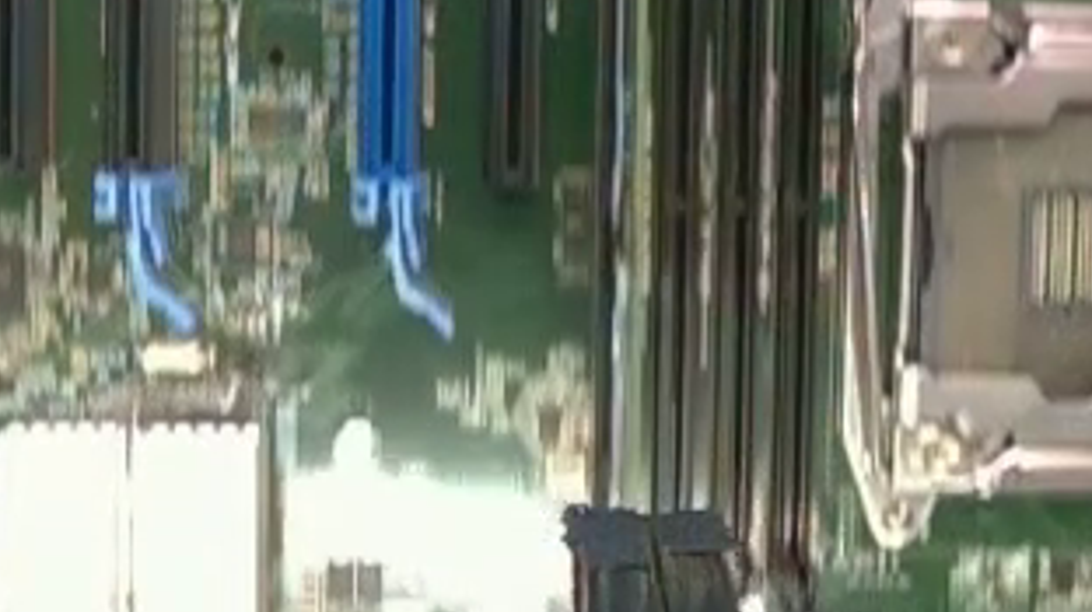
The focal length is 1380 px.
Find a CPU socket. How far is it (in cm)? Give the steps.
Position in the image: (1065, 239)
Opposite edges: (1071, 5), (1071, 494)
Span in the image = 494 - 5 = 489 px
Actual span: about 8.4 cm
Distance from the camera = focal length * actual span / span in the image = 1380 * 8.4 / 489 = 23.7 cm
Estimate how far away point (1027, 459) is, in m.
0.235
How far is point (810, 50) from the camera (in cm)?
23.3
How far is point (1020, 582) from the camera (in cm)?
24.1
